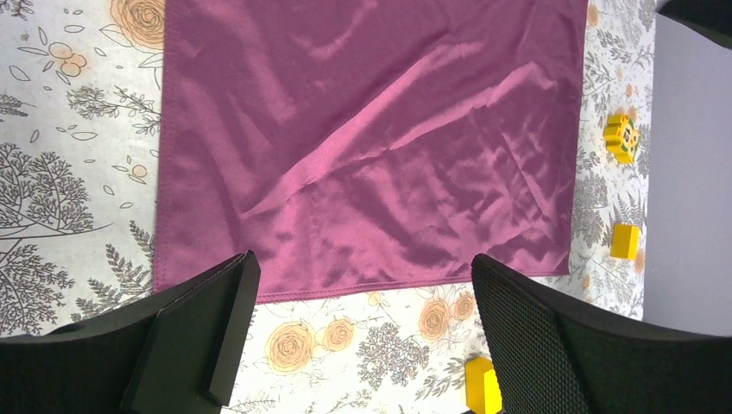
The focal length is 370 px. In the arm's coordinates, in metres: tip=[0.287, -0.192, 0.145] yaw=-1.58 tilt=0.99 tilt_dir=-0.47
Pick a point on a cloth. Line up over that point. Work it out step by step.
Cloth: at (372, 118)
Going straight down, the gripper lands at: (256, 233)
Error right in the picture ≈ 0.095 m
Error up in the picture ≈ 0.092 m
Picture right, in the arm's axes = (cos(yaw), sin(yaw)) = (cos(-1.58), sin(-1.58)) = (-0.009, -1.000)
Picture up, in the arm's axes = (-sin(yaw), cos(yaw)) = (1.000, -0.009)
Move = error right × picture right + error up × picture up = 0.095 × (-0.009, -1.000) + 0.092 × (1.000, -0.009) = (0.091, -0.096) m
Goal = tip + move = (0.287, -0.192) + (0.091, -0.096) = (0.378, -0.288) m
Distance to move = √(0.091² + (-0.096)²) = 0.132 m
Lined up already (within 0.02 m)? 0.132 ≥ 0.02, so no
